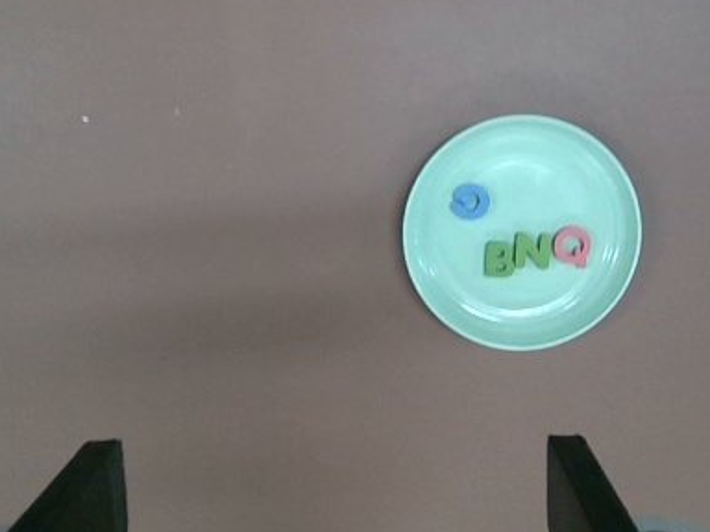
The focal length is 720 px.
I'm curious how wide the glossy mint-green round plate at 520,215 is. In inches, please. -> Probably around 8 inches.
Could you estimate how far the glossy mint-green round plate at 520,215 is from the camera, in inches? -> Maybe 24 inches.
